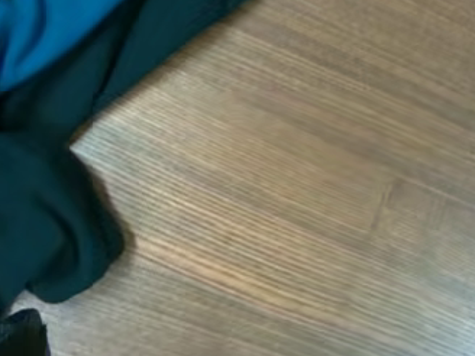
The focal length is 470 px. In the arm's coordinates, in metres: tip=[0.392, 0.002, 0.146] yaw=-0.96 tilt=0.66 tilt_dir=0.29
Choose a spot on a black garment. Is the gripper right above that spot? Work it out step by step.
Black garment: pixel (19, 230)
Where the gripper would land: (205, 278)
Gap right in the image ≈ -0.081 m
Gap up in the image ≈ 0.022 m
Image right, in the arm's axes = (cos(yaw), sin(yaw)) = (cos(-0.96), sin(-0.96)) = (0.574, -0.819)
Image up, in the arm's axes = (-sin(yaw), cos(yaw)) = (0.819, 0.574)
Move = gap right * image right + gap up * image up = -0.081 * (0.574, -0.819) + 0.022 * (0.819, 0.574) = (-0.028, 0.079) m
New position = tip + move = (0.392, 0.002) + (-0.028, 0.079) = (0.364, 0.081) m
Distance to move = sqrt((-0.028)^2 + 0.079^2) = 0.084 m
Lined up (within 0.02 m)? 0.084 >= 0.02, so no
